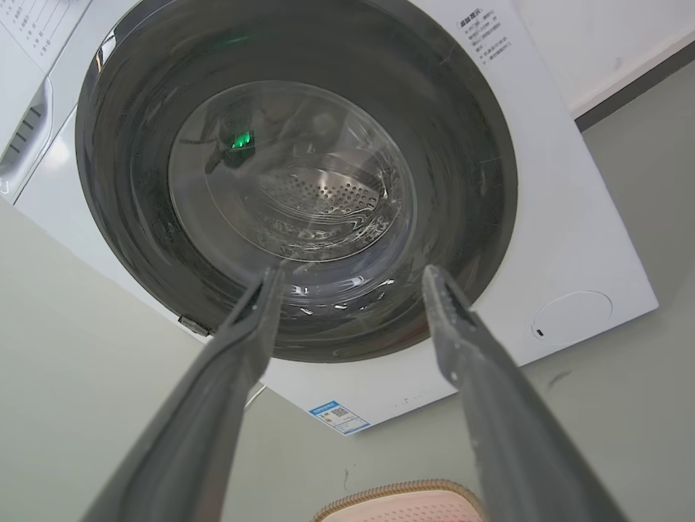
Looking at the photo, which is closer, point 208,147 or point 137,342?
point 208,147

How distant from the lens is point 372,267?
50.0 centimetres

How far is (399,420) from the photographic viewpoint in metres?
0.756

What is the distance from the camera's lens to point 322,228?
1.667 ft

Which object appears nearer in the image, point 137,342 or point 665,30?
point 665,30

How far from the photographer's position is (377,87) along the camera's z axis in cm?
33.1

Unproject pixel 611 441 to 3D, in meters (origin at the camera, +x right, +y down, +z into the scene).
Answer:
(0.365, 0.250, 0.482)

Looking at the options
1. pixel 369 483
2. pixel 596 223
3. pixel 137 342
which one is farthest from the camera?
pixel 137 342

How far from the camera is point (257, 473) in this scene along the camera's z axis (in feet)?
3.167

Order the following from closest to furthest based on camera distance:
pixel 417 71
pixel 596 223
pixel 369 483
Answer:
pixel 417 71 < pixel 596 223 < pixel 369 483

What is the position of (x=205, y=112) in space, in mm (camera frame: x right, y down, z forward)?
(-154, -162, 382)

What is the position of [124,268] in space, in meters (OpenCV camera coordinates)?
(-0.324, 0.011, 0.510)

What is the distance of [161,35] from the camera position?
1.040 feet

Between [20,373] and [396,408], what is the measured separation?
1221mm

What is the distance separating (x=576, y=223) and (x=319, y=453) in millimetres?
743

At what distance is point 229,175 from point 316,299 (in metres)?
0.209

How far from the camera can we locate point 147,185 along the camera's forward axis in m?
0.424

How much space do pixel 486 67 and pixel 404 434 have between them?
2.176 feet

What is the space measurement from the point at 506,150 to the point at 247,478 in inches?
41.23

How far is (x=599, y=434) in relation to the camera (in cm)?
49.7

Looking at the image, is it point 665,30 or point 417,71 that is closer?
point 417,71

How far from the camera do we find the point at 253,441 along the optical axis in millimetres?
1073

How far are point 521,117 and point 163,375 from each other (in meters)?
1.361
